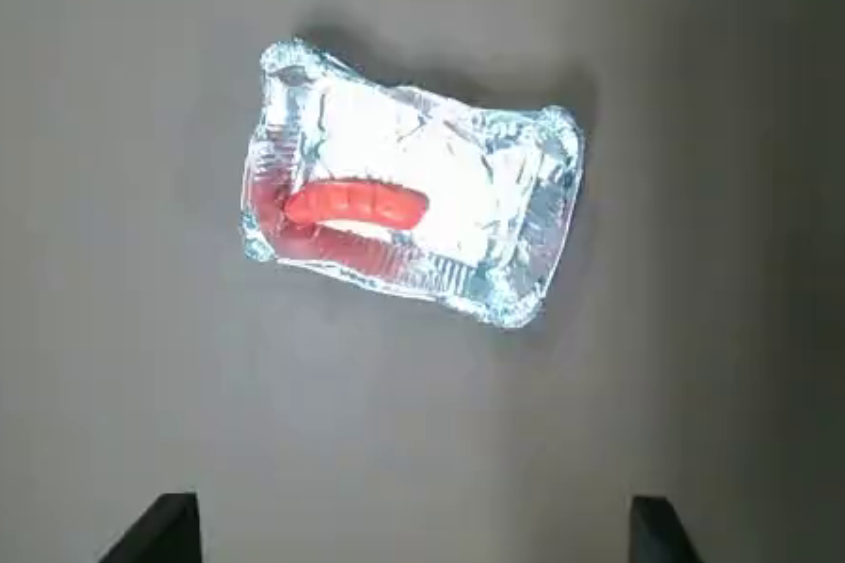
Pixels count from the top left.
Distance from the claw tips to the crinkled aluminum foil pan at (510, 213) is estimated at 37.7 centimeters.
My fingers reach the red-orange sausage at (347, 209) once I move 7.9 centimeters left, 4.6 centimeters up and 38.3 centimeters forward.
